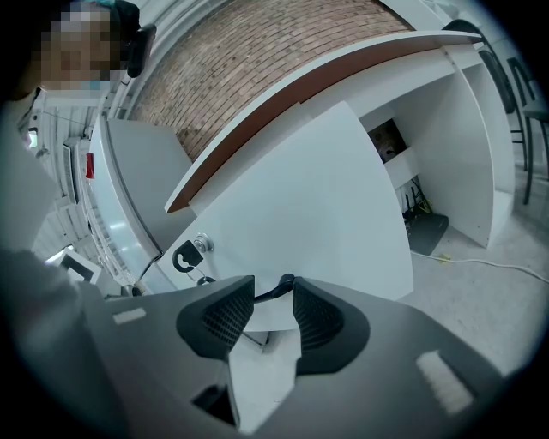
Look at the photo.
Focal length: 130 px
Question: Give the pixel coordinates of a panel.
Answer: (317, 198)

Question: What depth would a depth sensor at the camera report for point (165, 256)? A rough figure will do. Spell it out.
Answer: fifteen centimetres

